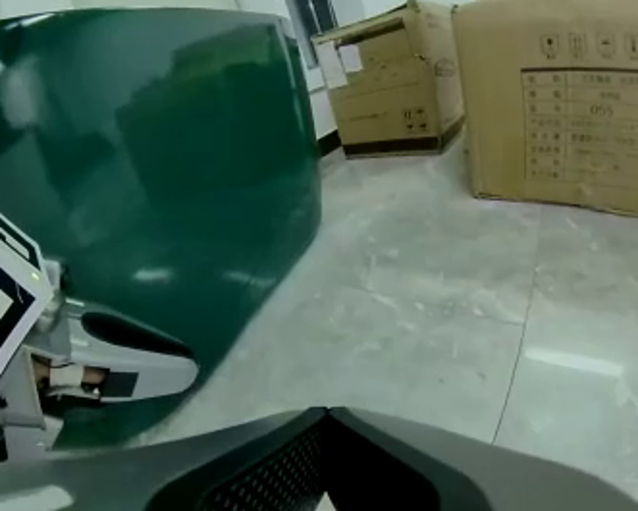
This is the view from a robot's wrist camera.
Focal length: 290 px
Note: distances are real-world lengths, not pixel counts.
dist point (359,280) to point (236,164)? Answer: That's roughly 315 millimeters.
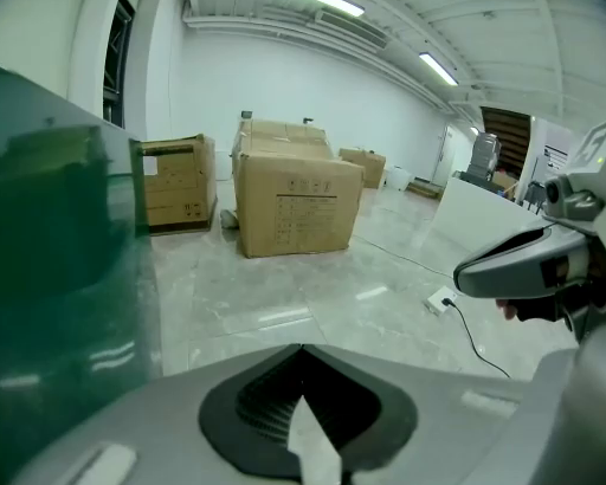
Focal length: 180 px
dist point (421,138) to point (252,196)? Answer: That's roughly 5202 millimeters.
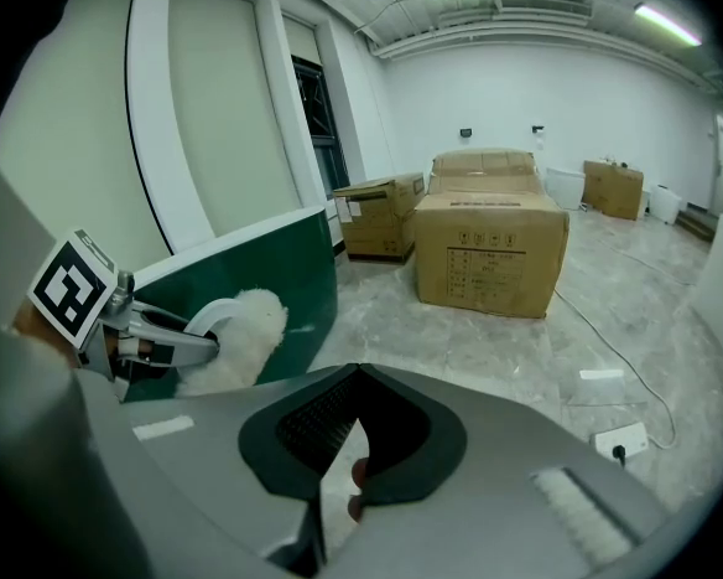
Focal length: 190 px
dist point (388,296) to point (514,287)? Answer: That's roughly 582 millimeters.
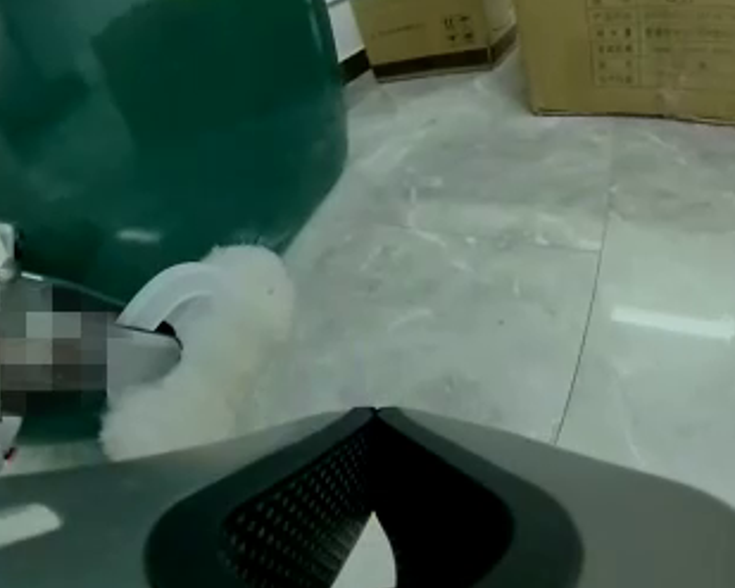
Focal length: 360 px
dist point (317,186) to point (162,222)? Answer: That's roughly 324 millimeters.
